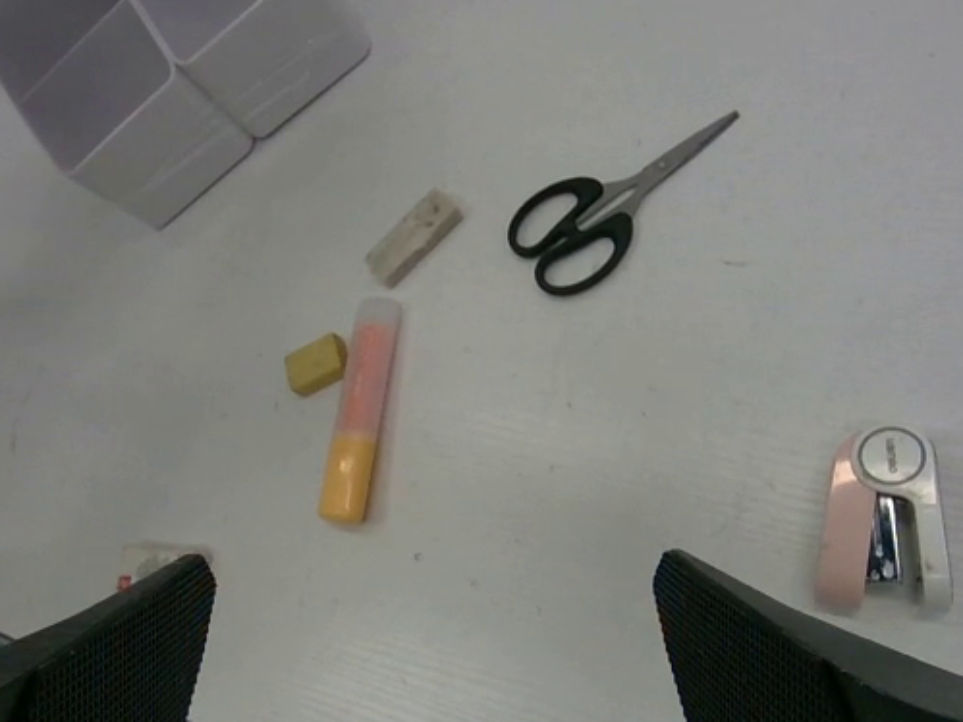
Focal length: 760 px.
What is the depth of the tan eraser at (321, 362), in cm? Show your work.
Physical size ~ 3.6 cm
Edges: (288, 380), (346, 350)
Apparent size = sqrt((346 - 288)**2 + (380 - 350)**2) = 65 px
Distance = focal length * physical size / apparent size = 760 * 3.6 / 65 = 42.1 cm
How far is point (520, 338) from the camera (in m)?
0.365
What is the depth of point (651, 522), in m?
0.320
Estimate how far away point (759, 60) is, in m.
0.344
